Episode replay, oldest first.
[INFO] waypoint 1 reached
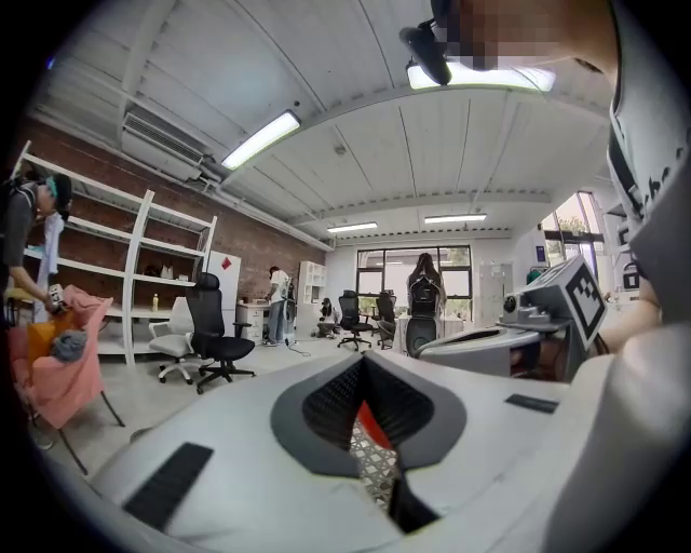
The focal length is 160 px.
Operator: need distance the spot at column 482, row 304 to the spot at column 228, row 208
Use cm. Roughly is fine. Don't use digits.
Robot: Five hundred thirty-five centimetres
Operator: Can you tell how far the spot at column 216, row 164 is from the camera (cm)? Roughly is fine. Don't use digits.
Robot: One hundred sixty-three centimetres
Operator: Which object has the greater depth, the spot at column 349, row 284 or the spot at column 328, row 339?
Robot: The spot at column 349, row 284
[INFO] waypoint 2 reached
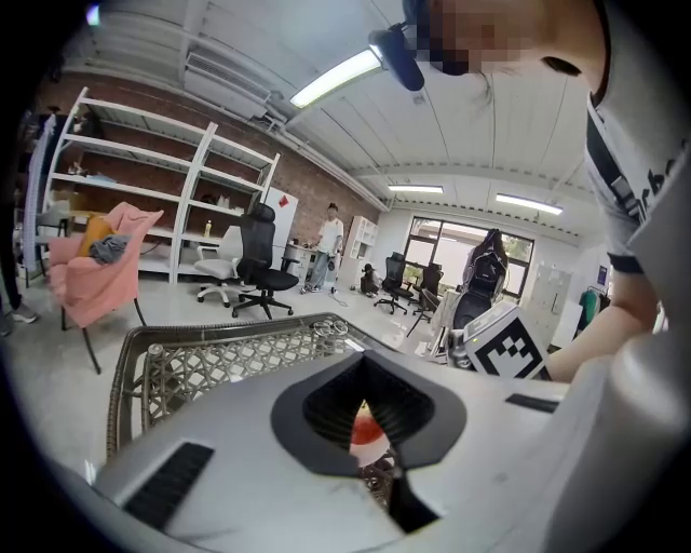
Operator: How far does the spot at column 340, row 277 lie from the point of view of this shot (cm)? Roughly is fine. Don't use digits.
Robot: Three hundred seventy-seven centimetres
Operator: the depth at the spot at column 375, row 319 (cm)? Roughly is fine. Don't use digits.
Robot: Two hundred twenty-six centimetres
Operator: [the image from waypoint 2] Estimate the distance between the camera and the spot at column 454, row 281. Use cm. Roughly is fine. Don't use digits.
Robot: Three hundred fifty centimetres
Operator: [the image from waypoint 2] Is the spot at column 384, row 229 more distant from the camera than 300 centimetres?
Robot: Yes
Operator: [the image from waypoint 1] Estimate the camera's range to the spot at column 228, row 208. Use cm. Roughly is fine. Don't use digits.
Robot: Two hundred twenty-seven centimetres
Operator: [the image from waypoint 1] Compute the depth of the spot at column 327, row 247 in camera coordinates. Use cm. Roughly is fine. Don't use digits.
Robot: Four hundred thirty-six centimetres
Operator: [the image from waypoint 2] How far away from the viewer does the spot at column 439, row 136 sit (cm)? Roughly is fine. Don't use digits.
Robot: One hundred fifty-seven centimetres
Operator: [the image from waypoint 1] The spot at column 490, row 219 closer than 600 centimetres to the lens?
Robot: Yes
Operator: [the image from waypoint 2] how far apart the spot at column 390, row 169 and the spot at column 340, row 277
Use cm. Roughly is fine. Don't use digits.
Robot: Two hundred fifty-three centimetres
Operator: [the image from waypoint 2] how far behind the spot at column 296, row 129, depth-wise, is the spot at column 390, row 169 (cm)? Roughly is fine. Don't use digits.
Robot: Fifty-nine centimetres
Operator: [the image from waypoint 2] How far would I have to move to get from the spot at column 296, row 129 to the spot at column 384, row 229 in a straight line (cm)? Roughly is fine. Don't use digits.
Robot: Three hundred fourteen centimetres
